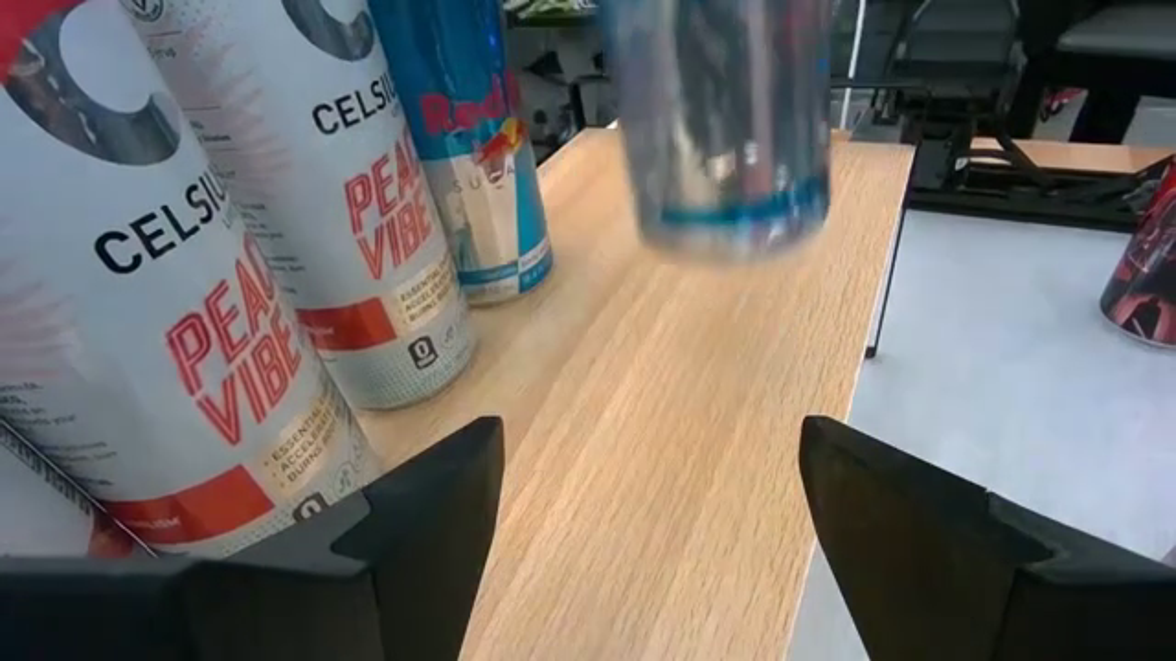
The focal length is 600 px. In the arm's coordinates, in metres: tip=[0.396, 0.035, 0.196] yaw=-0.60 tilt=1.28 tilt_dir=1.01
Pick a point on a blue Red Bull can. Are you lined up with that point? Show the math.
Blue Red Bull can: pixel (467, 149)
Going straight down, the gripper lands at: (660, 594)
Error right in the picture ~ -0.052 m
Error up in the picture ~ 0.120 m
Picture right, in the arm's axes = (cos(yaw), sin(yaw)) = (cos(-0.60), sin(-0.60)) = (0.825, -0.565)
Picture up, in the arm's axes = (-sin(yaw), cos(yaw)) = (0.565, 0.825)
Move = error right * picture right + error up * picture up = -0.052 * (0.825, -0.565) + 0.120 * (0.565, 0.825) = (0.025, 0.128) m
New position = tip + move = (0.396, 0.035) + (0.025, 0.128) = (0.421, 0.163) m
Length of the move = sqrt(0.025**2 + 0.128**2) = 0.130 m
Lined up (within 0.02 m)? 0.130 >= 0.02, so no
